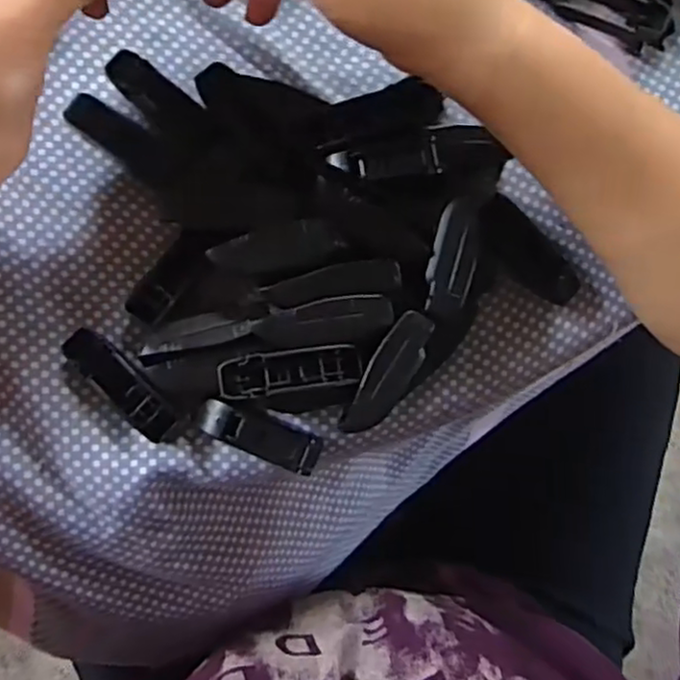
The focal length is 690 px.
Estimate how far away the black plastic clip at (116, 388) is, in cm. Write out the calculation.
Opposite edges: (74, 332), (175, 436)
Actual size ≈ 6.0 cm
Size in pixels = √((175 - 74)² + (436 - 332)²) = 145 px
Depth = focal length · actual size / size in pixels = 690 · 6.0 / 145 = 28.6 cm
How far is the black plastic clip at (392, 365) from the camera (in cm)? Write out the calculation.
Opposite edges: (421, 313), (357, 432)
Actual size ≈ 5.4 cm
Size in pixels = √((421 - 357)² + (432 - 313)²) = 135 px
Depth = focal length · actual size / size in pixels = 690 · 5.4 / 135 = 27.6 cm
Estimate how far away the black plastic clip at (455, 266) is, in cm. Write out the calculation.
Opposite edges: (469, 200), (438, 318)
Actual size ≈ 4.9 cm
Size in pixels = √((469 - 438)² + (318 - 200)²) = 122 px
Depth = focal length · actual size / size in pixels = 690 · 4.9 / 122 = 27.7 cm
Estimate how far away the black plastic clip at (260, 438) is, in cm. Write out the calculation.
Opposite edges: (202, 409), (317, 459)
Actual size ≈ 5.4 cm
Size in pixels = √((317 - 202)² + (459 - 409)²) = 125 px
Depth = focal length · actual size / size in pixels = 690 · 5.4 / 125 = 29.8 cm
